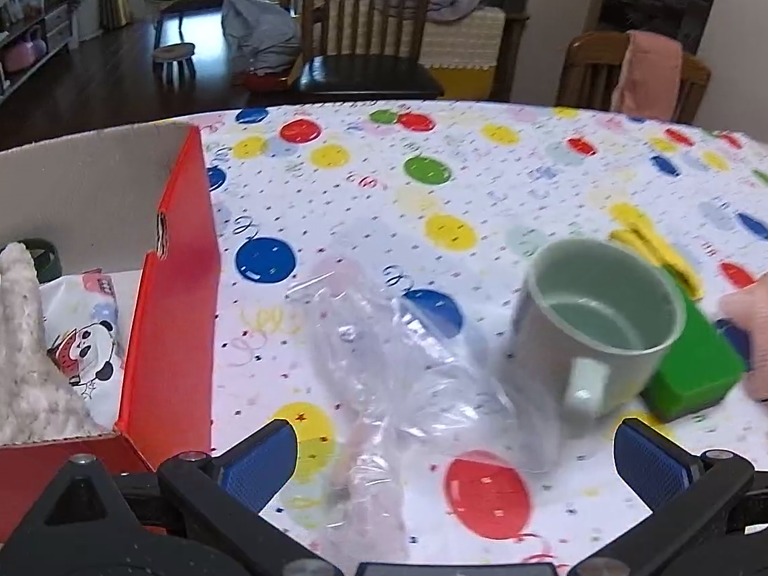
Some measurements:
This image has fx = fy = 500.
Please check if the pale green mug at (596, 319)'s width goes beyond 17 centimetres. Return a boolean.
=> False
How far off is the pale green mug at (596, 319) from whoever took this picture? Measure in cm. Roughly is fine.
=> Maybe 30 centimetres.
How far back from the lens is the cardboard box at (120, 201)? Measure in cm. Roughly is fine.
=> Maybe 27 centimetres.
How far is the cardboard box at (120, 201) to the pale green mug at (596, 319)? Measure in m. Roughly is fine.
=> My estimate is 0.31 metres.
